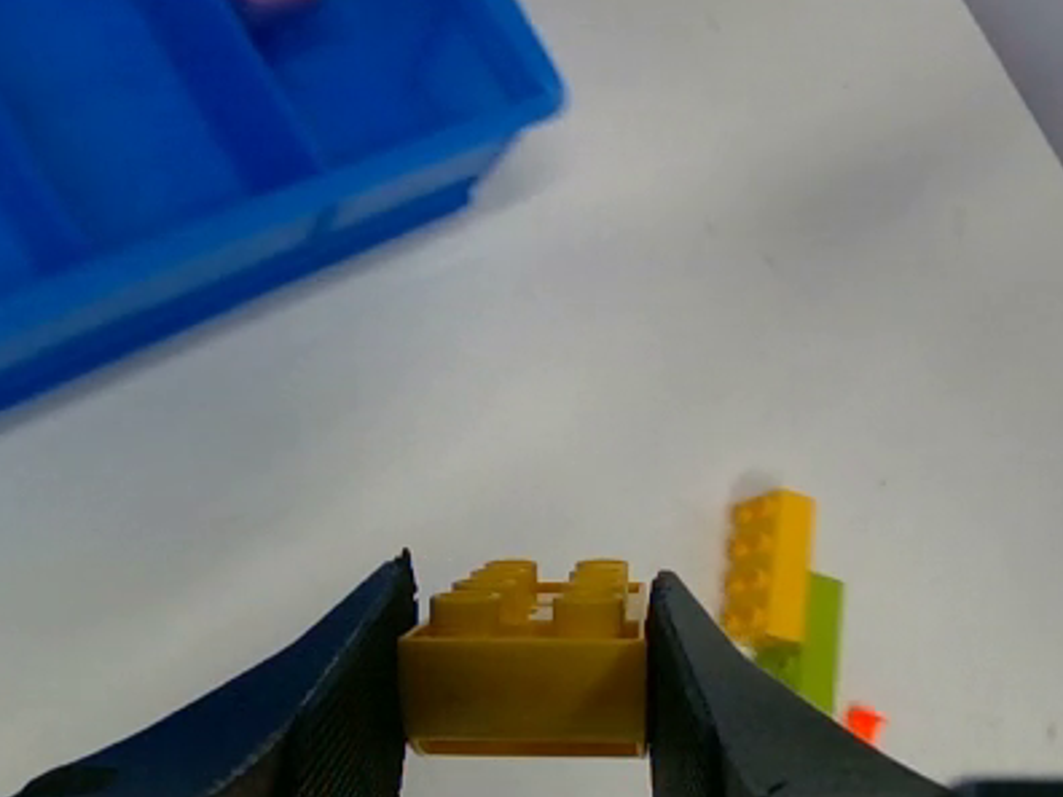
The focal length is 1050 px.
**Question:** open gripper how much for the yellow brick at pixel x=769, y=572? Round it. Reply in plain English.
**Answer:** Just about 0.04 m.

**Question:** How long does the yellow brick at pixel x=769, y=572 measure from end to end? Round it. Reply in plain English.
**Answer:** Probably 0.07 m.

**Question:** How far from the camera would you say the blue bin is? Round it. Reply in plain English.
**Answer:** Approximately 0.31 m.

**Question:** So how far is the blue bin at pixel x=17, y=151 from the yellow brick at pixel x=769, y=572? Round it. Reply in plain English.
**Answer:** About 0.31 m apart.

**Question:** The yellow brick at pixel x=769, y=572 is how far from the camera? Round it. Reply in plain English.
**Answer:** Maybe 0.44 m.

